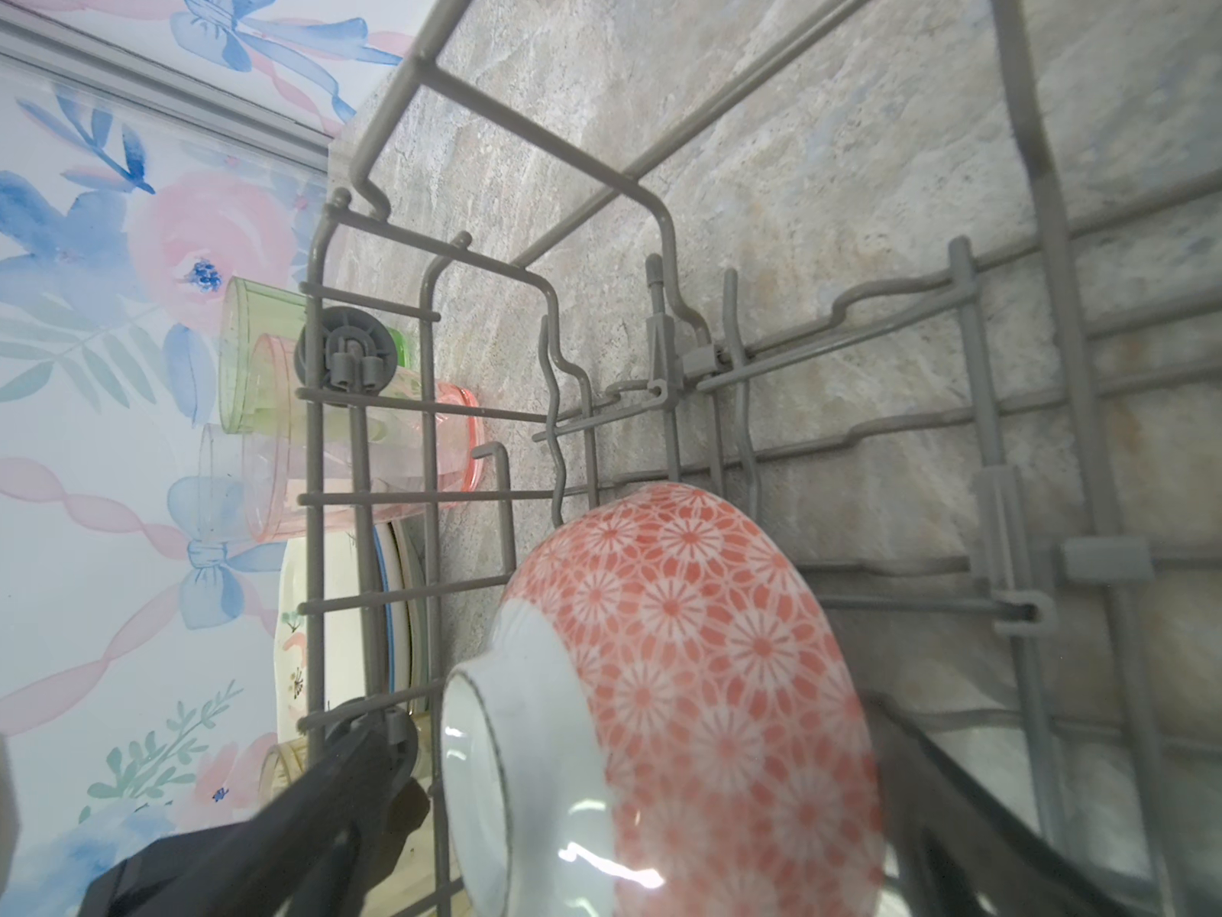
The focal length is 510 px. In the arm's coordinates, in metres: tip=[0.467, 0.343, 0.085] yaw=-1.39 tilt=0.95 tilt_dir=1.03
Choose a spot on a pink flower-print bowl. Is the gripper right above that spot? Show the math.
Pink flower-print bowl: pixel (661, 772)
Spot straight below the gripper: (628, 752)
Gap right in the picture ≈ 0.016 m
Gap up in the picture ≈ 0.005 m, ignoring height (the point only appears below the landing spot because of the viewpoint)
Picture right, in the arm's axes = (cos(yaw), sin(yaw)) = (cos(-1.39), sin(-1.39)) = (0.180, -0.984)
Picture up, in the arm's axes = (-sin(yaw), cos(yaw)) = (0.984, 0.180)
Move = gap right × picture right + gap up × picture up = 0.016 × (0.180, -0.984) + 0.005 × (0.984, 0.180) = (0.008, -0.015) m
New position = tip + move = (0.467, 0.343) + (0.008, -0.015) = (0.475, 0.328) m
Distance to move = √(0.008² + (-0.015)²) = 0.017 m
Lined up (within 0.02 m)? 0.017 < 0.02, so yes
